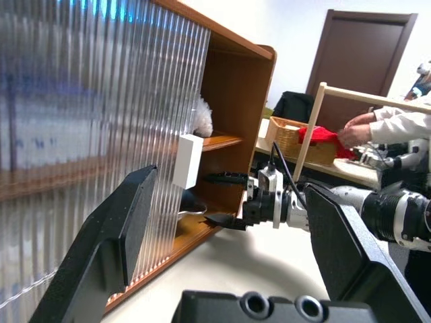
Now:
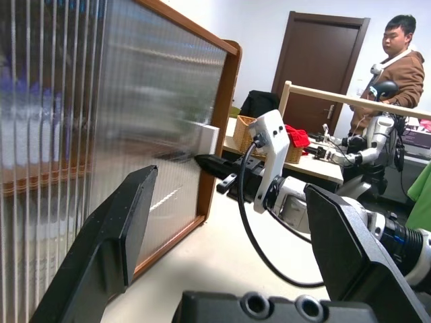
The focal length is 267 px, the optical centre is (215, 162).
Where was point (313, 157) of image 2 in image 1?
[347, 160]
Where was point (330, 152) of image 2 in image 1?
[366, 155]
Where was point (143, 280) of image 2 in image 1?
[175, 267]
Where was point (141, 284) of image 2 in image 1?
[174, 271]
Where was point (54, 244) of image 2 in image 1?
hidden
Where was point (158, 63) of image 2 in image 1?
[196, 69]
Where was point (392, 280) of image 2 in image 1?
on the gripper
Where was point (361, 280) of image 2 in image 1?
on the gripper
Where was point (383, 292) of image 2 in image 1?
on the gripper
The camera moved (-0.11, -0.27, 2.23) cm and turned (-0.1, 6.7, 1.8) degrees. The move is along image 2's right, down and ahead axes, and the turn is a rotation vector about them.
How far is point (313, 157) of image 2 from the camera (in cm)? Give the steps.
In image 1: (347, 160)
Lens distortion: small
With the camera's turn undone = (347, 160) rotated by (0.1, -6.7, -1.8) degrees = (310, 156)
Shift in x = 310 − 313 = -3 px, too small to triangulate
Estimated depth ≈ 134.8 cm
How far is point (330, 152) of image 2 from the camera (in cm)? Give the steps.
In image 1: (366, 155)
Lens distortion: small
With the camera's turn undone = (366, 155) rotated by (0.1, -6.7, -1.8) degrees = (327, 151)
Shift in x = 327 − 330 = -3 px, too small to triangulate
Estimated depth ≈ 133.7 cm
